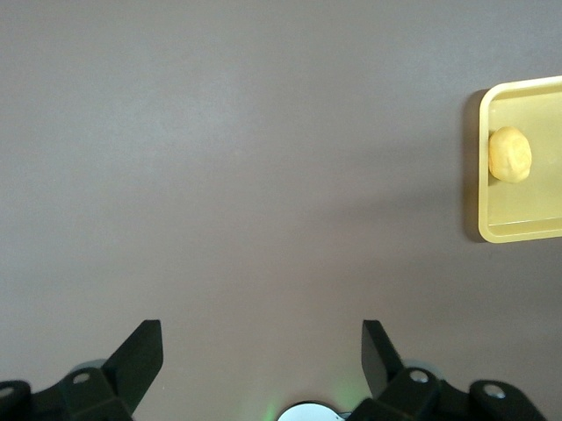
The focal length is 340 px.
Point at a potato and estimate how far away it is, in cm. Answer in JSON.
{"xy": [511, 155], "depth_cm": 52.9}
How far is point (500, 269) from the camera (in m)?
0.613
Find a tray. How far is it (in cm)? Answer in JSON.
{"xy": [527, 226], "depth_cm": 58.4}
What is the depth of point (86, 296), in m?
0.661
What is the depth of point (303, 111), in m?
0.567
